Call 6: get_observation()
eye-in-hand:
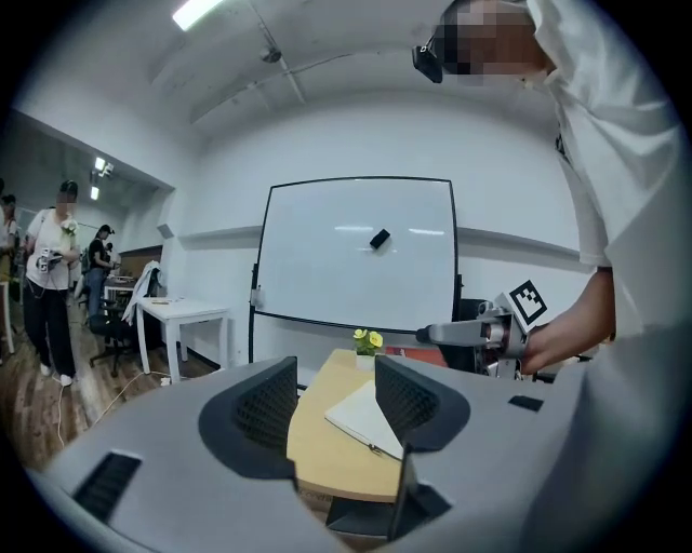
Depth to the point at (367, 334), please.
approximately 57.0 centimetres
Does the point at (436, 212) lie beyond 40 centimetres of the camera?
yes
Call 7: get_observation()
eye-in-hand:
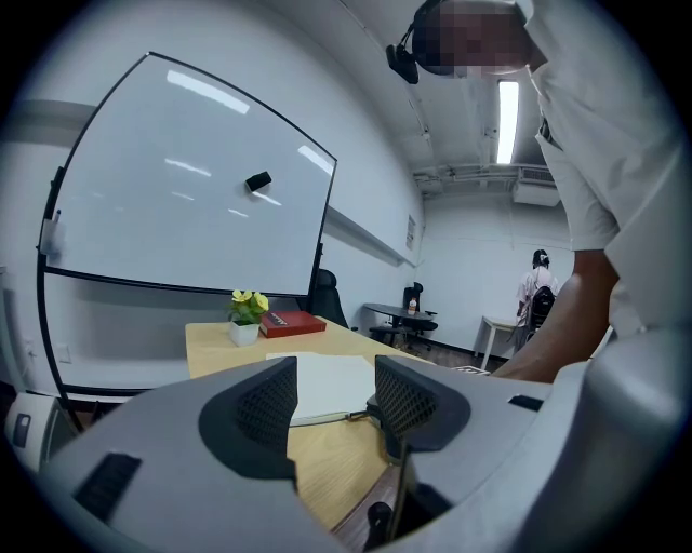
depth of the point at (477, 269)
approximately 254.7 centimetres
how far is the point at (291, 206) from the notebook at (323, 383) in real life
approximately 77.0 centimetres
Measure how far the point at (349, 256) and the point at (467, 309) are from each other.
approximately 252.7 centimetres
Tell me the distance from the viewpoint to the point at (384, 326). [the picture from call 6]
approximately 83.6 centimetres
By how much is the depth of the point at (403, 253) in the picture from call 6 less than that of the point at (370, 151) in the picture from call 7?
67.2 centimetres
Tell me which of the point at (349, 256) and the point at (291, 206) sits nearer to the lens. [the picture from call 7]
the point at (291, 206)
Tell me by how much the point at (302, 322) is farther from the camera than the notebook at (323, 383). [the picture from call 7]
approximately 30.8 centimetres
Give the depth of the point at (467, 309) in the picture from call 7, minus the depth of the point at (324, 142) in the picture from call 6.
135.9 centimetres
